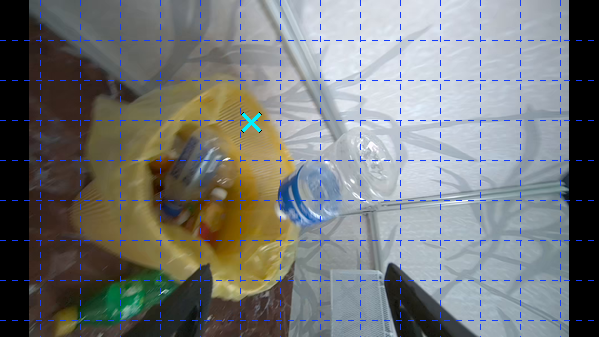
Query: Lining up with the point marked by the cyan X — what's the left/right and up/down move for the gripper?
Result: Slide 81 millimeters to the left and 1 millimeter up.
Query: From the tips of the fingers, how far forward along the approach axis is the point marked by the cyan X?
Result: Around 286 millimeters to go.
